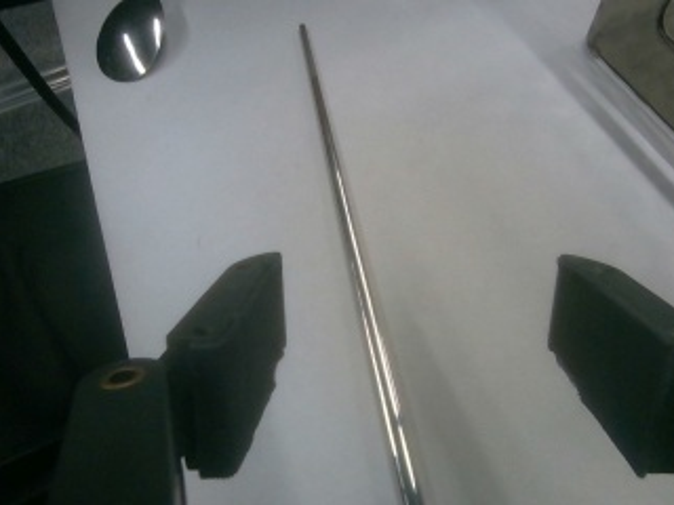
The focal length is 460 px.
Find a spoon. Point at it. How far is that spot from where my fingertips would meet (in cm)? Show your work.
Where the fingertips would meet: pixel (412, 288), depth: about 11.2 cm
Spoon: pixel (129, 36), depth: about 23.8 cm
Ahead = object depth - fingertip depth = 23.8 - 11.2 = 12.6 cm
Right of the fingertips: about -13.8 cm
Down from the fingertips: about -12.2 cm
Distance = sqrt(ahead^2 + right^2 + down^2) = sqrt(12.6^2 + (-13.8)^2 + (-12.2)^2) = 22.3 cm
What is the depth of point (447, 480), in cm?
15.0
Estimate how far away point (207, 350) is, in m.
0.067
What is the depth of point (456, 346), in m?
0.168
